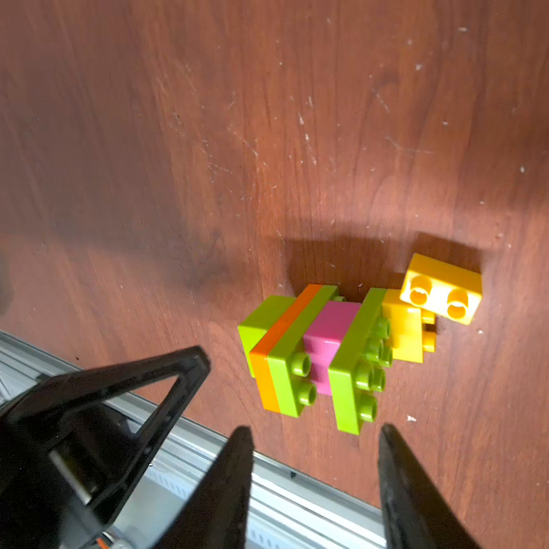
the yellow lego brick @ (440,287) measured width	2.2 centimeters
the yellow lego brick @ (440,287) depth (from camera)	13.3 centimeters
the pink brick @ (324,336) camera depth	14.1 centimeters
